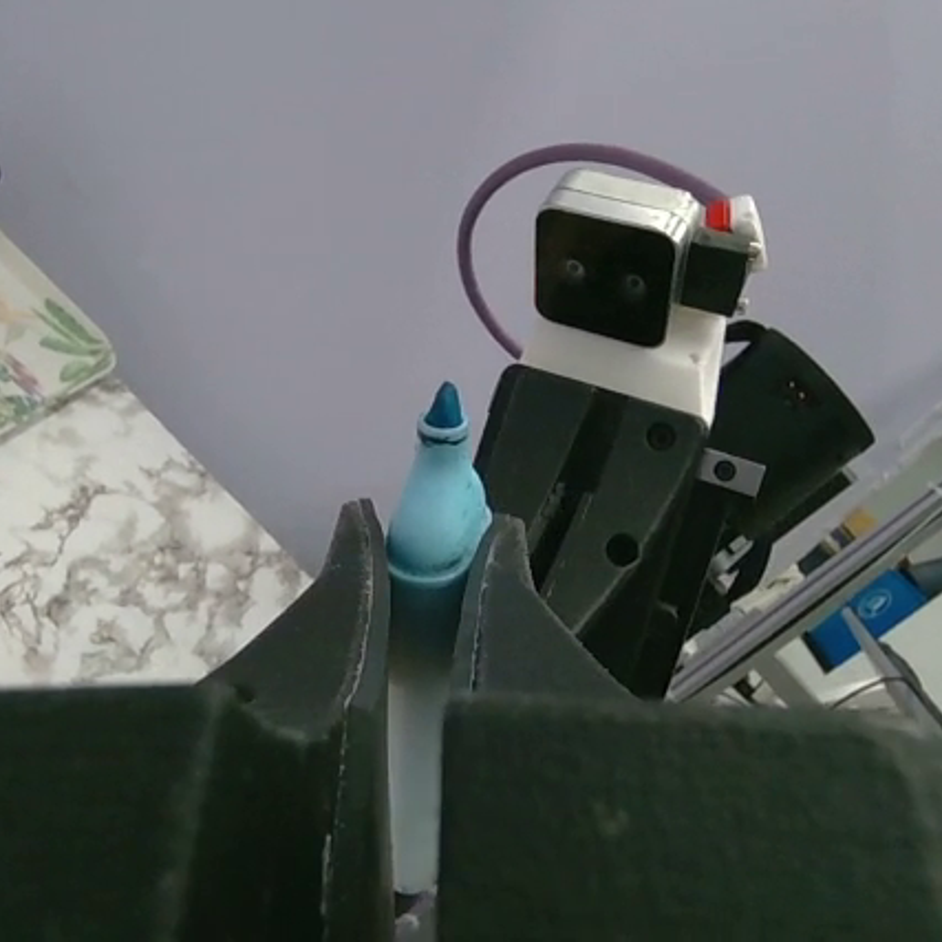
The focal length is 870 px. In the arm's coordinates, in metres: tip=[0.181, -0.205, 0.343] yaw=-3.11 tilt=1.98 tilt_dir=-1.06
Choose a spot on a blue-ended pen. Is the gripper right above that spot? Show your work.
Blue-ended pen: at (440, 521)
Going straight down, the gripper lands: left of the image
Gap right in the image ≈ -0.009 m, after correcting for the viewing angle (in raw pixels, the point is right of the landing spot)
Gap up in the image ≈ -0.027 m
Image right, in the arm's axes = (cos(yaw), sin(yaw)) = (cos(-3.11), sin(-3.11)) = (-1.000, -0.032)
Image up, in the arm's axes = (-sin(yaw), cos(yaw)) = (0.032, -1.000)
Move = gap right × image right + gap up × image up = -0.009 × (-1.000, -0.032) + (-0.027) × (0.032, -1.000) = (0.008, 0.027) m
Target = tip + move = (0.181, -0.205) + (0.008, 0.027) = (0.189, -0.178) m
Length of the move = √(0.008² + 0.027²) = 0.028 m
Lined up (within 0.02 m)? 0.028 ≥ 0.02, so no
